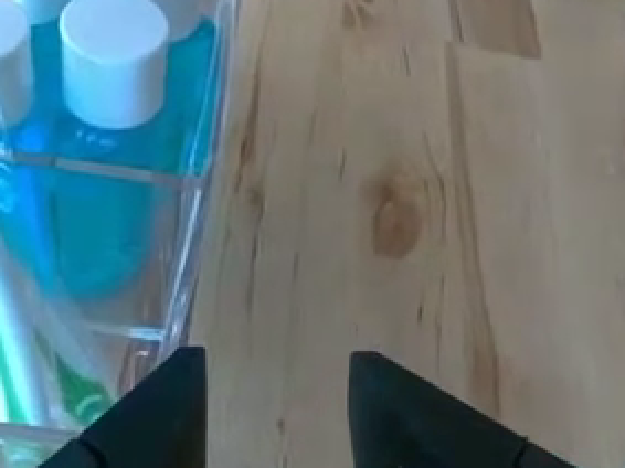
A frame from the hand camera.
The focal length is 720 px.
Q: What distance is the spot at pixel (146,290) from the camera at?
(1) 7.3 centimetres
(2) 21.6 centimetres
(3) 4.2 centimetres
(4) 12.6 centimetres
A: (2) 21.6 centimetres
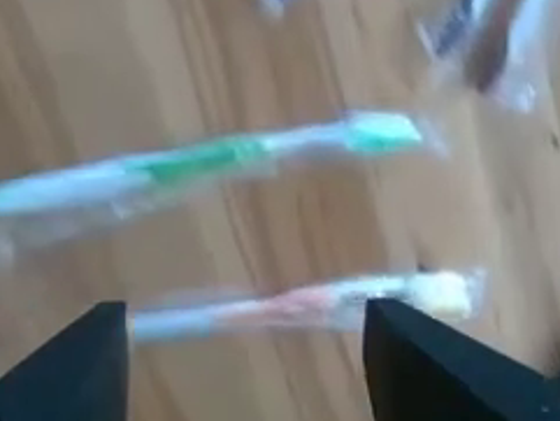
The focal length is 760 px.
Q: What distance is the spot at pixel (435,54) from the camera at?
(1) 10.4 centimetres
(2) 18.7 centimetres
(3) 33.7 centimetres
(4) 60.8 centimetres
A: (3) 33.7 centimetres
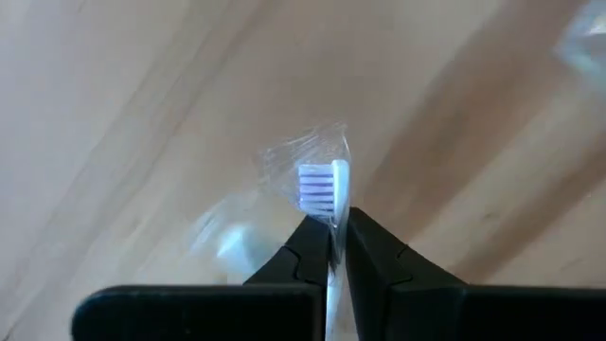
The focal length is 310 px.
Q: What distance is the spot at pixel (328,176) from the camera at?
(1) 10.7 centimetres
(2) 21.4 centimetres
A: (1) 10.7 centimetres
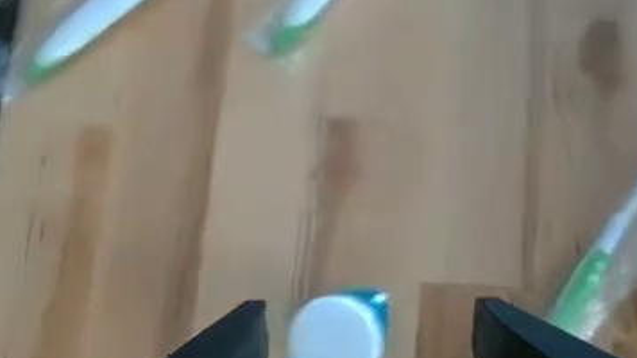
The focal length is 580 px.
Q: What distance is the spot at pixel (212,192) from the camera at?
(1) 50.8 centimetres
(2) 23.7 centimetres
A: (2) 23.7 centimetres
